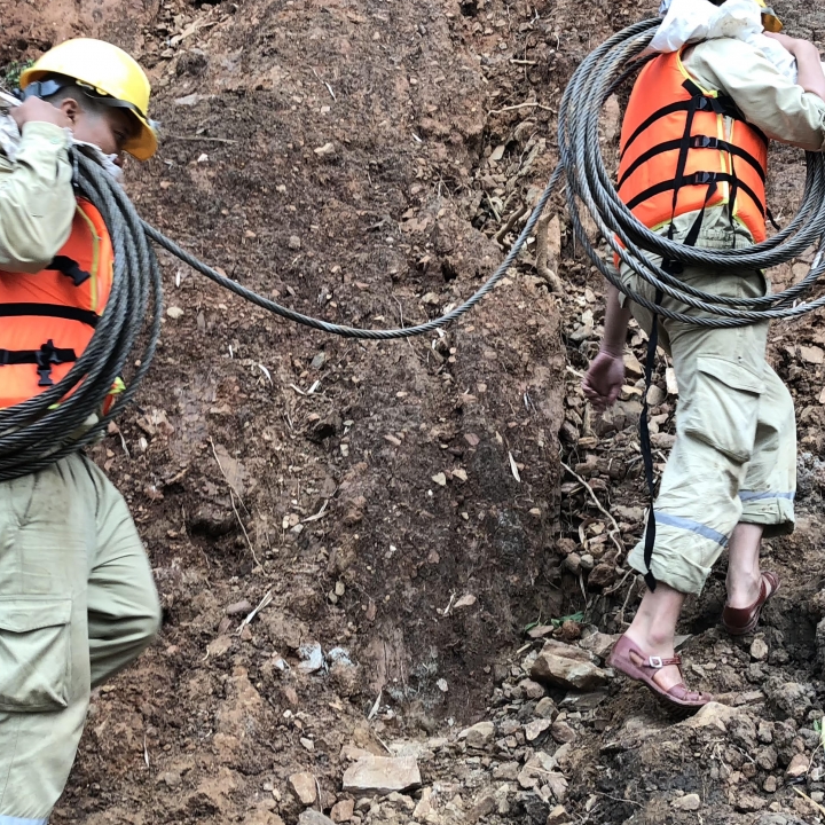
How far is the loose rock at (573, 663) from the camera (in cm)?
351.2
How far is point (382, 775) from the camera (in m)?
3.27
